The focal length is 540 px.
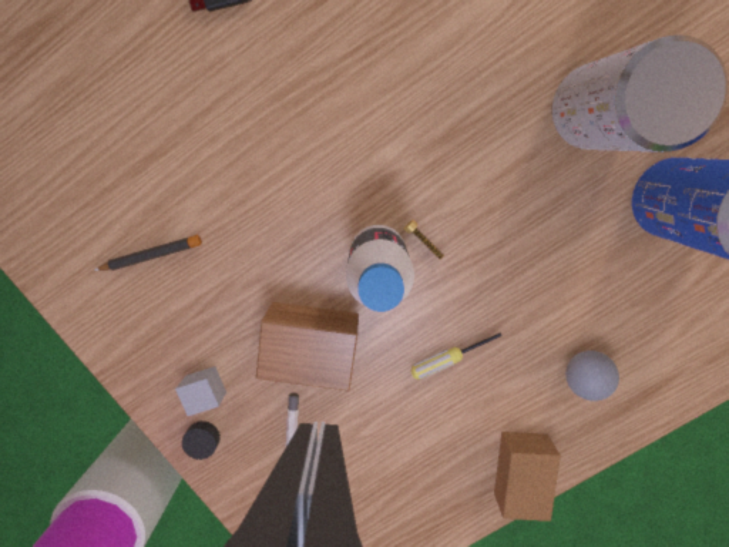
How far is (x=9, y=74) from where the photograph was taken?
431 mm

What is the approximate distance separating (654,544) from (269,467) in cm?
142.1

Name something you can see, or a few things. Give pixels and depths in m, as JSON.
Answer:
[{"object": "bolt", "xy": [423, 238], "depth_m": 0.452}, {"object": "screwdriver", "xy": [444, 359], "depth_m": 0.472}, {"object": "pencil", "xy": [151, 254], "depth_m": 0.455}, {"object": "bottle", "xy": [379, 268], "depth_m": 0.344}, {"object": "block", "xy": [308, 346], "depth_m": 0.426}, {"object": "can", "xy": [644, 97], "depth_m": 0.315}]

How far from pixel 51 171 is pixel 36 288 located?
0.105m

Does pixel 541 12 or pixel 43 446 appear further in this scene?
pixel 43 446

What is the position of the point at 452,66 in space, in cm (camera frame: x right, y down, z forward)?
(6.9, -16.4, 42.7)

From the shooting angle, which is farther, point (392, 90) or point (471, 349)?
point (471, 349)

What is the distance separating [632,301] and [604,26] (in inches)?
8.98

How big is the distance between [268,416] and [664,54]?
41.4 cm

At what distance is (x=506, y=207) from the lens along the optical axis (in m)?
0.453

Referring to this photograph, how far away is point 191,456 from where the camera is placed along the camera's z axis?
49.4cm

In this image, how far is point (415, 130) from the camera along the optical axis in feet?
1.439

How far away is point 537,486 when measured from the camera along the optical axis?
0.474m

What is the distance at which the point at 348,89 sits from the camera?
431 mm

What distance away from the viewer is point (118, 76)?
43.0 cm

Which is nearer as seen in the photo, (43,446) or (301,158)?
(301,158)

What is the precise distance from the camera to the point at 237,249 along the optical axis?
0.463m

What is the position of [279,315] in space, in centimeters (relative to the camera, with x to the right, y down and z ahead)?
(-6.9, 3.4, 44.0)
